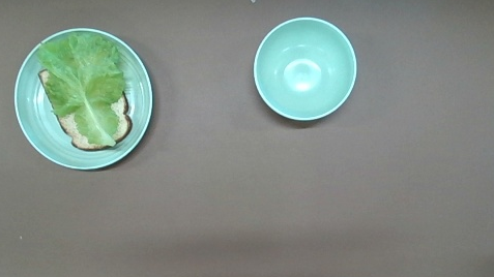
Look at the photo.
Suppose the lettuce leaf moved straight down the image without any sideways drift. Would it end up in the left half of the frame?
Yes.
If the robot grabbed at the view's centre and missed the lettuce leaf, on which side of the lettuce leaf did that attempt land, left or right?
Right.
